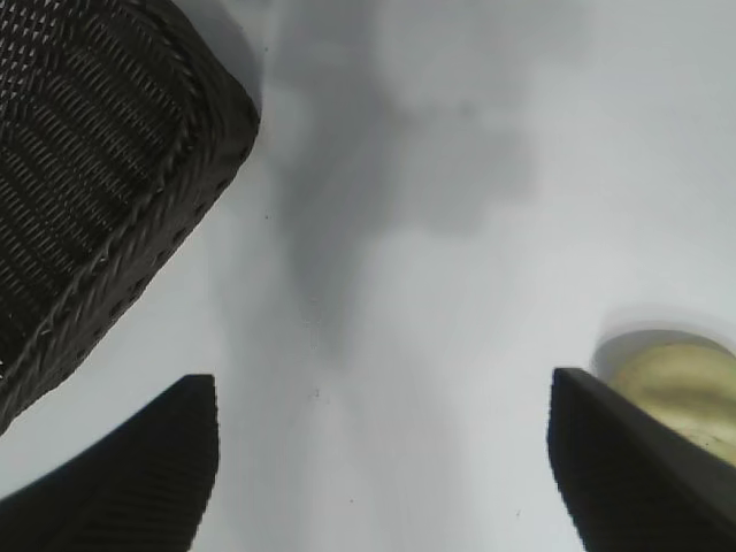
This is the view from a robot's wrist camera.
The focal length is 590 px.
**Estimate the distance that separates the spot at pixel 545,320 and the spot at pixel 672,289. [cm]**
5.3 cm

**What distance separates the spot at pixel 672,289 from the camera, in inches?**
9.8 in

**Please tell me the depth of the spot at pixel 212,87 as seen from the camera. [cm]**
20.7 cm

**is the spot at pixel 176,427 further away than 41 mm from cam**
Yep

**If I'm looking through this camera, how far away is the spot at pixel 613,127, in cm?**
25.3 cm

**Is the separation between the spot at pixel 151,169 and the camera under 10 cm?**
Nope

